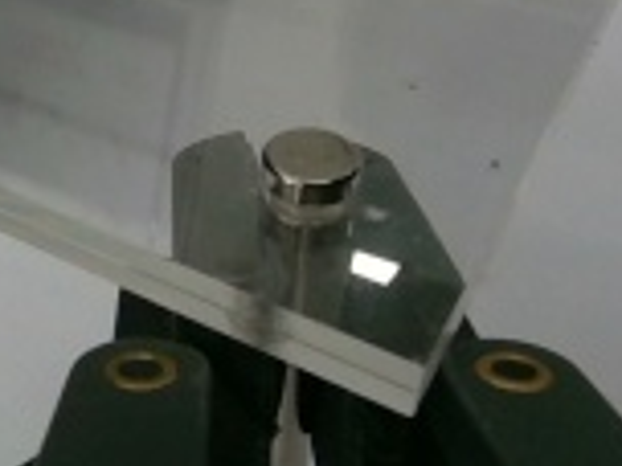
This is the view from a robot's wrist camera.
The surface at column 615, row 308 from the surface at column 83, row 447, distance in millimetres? 106
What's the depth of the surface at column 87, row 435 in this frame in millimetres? 64
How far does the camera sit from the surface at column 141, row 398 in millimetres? 70
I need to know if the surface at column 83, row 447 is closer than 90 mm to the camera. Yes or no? yes
